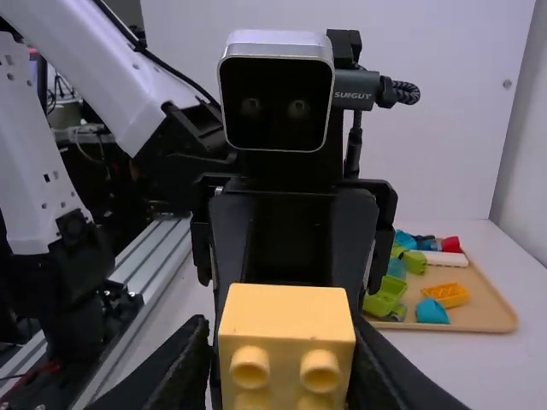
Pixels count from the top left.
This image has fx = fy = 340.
**Of the two, the spot at (205, 132) and the spot at (281, 235), which one is farther back?**
the spot at (205, 132)

**What's the camera's distance to the spot at (524, 232) in centimetres? A rough figure will do. Say it as you would aloud.**
sixty-nine centimetres

**How far is the spot at (455, 330) from where the picture was taken in centimetres? A rough figure will do. Say it as you would aloud.**
forty-six centimetres

**Estimate depth: the spot at (32, 339). Answer in centimetres. A rough figure will do. Say it as you would aloud.**
forty-two centimetres

